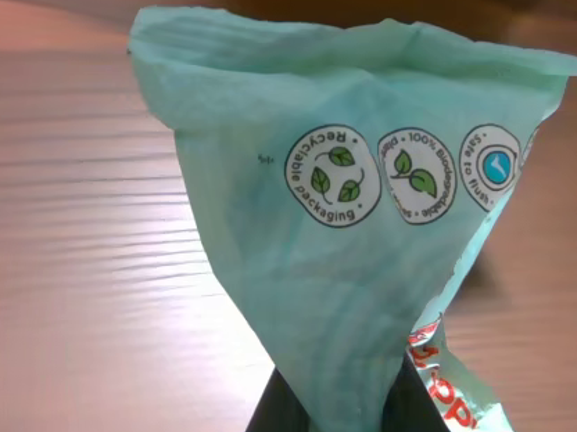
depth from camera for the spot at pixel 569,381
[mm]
151 mm

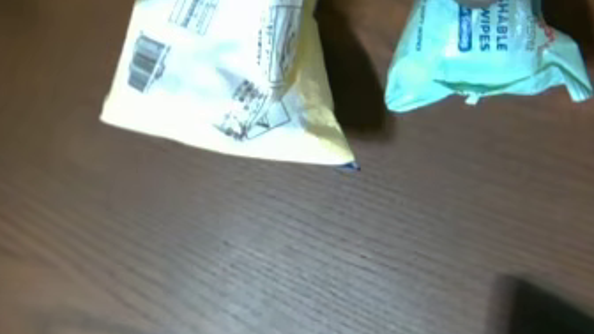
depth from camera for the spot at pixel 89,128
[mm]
320 mm

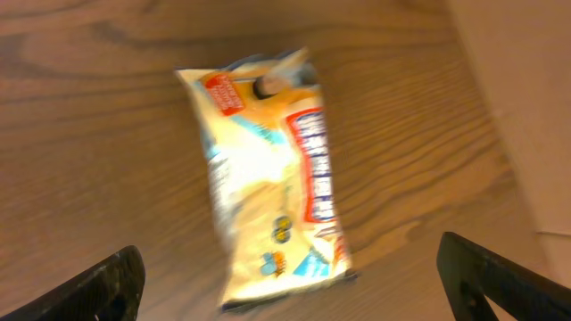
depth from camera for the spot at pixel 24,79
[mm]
226 mm

